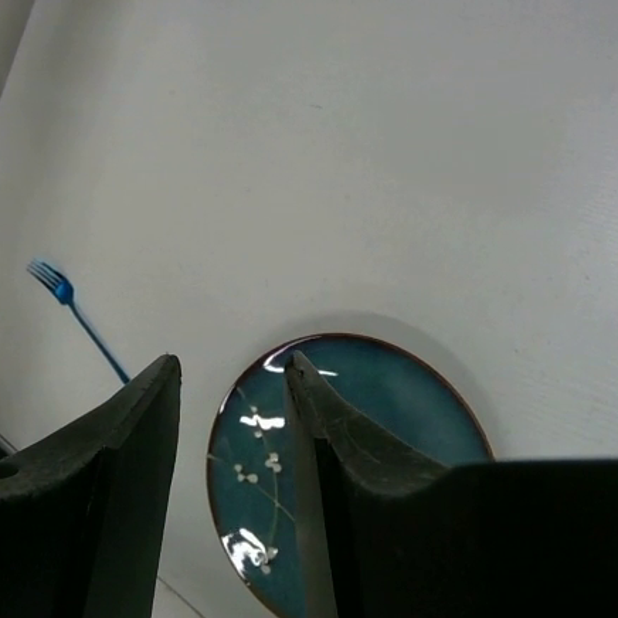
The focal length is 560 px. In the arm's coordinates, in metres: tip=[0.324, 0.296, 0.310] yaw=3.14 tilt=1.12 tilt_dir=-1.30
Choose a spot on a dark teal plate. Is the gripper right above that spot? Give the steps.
Dark teal plate: at (376, 374)
Where the gripper would land: (433, 377)
Error right in the picture ~ -0.039 m
Error up in the picture ~ 0.003 m
Picture right, in the arm's axes = (cos(yaw), sin(yaw)) = (cos(3.14), sin(3.14)) = (-1.000, 0.002)
Picture up, in the arm's axes = (-sin(yaw), cos(yaw)) = (-0.002, -1.000)
Move = error right * picture right + error up * picture up = -0.039 * (-1.000, 0.002) + 0.003 * (-0.002, -1.000) = (0.039, -0.003) m
Goal = tip + move = (0.324, 0.296) + (0.039, -0.003) = (0.363, 0.293) m
Length of the move = sqrt(0.039**2 + (-0.003)**2) = 0.039 m
Lined up (within 0.02 m)? 0.039 >= 0.02, so no
